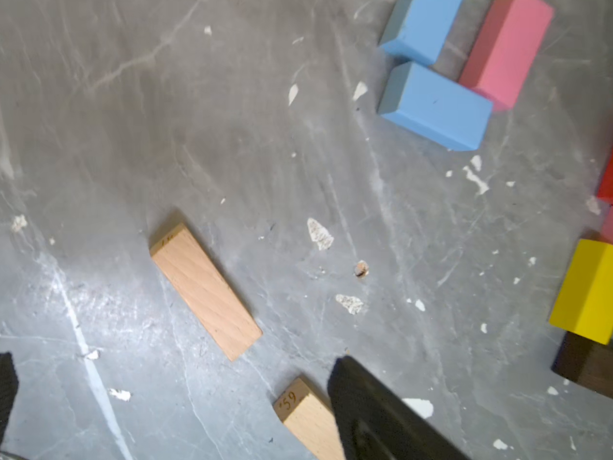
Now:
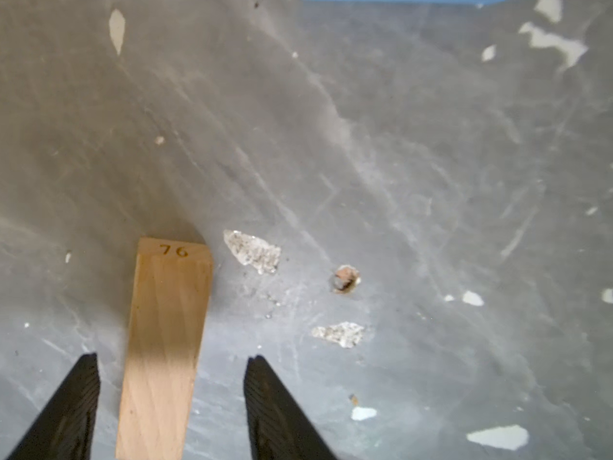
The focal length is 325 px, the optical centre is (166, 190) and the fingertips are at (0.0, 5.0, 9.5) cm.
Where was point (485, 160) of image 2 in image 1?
[439, 226]
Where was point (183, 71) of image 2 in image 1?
[316, 125]
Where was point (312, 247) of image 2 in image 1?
[349, 243]
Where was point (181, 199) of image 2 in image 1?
[293, 191]
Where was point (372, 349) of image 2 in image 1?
[364, 320]
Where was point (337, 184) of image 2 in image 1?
[370, 212]
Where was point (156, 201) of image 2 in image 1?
[280, 187]
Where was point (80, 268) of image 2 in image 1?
[226, 210]
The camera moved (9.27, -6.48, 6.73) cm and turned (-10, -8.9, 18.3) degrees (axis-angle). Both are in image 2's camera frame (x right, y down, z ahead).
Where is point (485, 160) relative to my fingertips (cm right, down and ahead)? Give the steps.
Same point in image 1: (439, 226)
Lens distortion: small
Corrected for the turn = (439, 226) rotated by (10, 8.9, -18.3) degrees = (533, 58)
Parallax in y = 58 − 160 = -102 px
Pixels from centre = 58 − 190 = -132 px
Depth = (focal length × move down − pixels from centre × move ahead) ÷ parallax = (325 × (-6.48) − (-132) × 6.73) ÷ (-102) = (-2106 − (-888.36)) ÷ (-102) = -1217.64 ÷ (-102) = 11.9 cm
Right of the camera = (x − centre x) × depth ÷ focal length = (485 − 166) × 11.9 ÷ 325 = 11.7 cm
Down from the camera = (y − centre y) × depth ÷ focal length = (160 − 190) × 11.9 ÷ 325 = -1.1 cm
Offset = (right, down, depth) − fingertips = (11.7, -1.1, 11.9) − (0.0, 5.0, 9.5) = (11.7, -6.1, 2.4) cm
Would closing now pinch that exact spot? no
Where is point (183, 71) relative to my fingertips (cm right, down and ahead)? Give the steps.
Same point in image 1: (316, 125)
Lens distortion: small
Corrected for the turn = (316, 125) rotated by (10, 8.9, -18.3) degrees = (352, -6)
Parallax in x = 352 − 183 = 169 px
Pixels from centre = 352 − 166 = 186 px
Depth = (focal length × move right − pixels from centre × move ahead) ÷ parallax = (325 × 9.27 − 186 × 6.73) ÷ 169 = (3012.75 − 1251.78) ÷ 169 = 1760.97 ÷ 169 = 10.4 cm
Right of the camera ≈ 0.5 cm
Down from the camera ≈ -3.6 cm
Offset = (right, down, depth) − fingertips = (0.5, -3.6, 10.4) − (0.0, 5.0, 9.5) = (0.5, -8.6, 0.9) cm
Would closing now pinch that exact spot? no
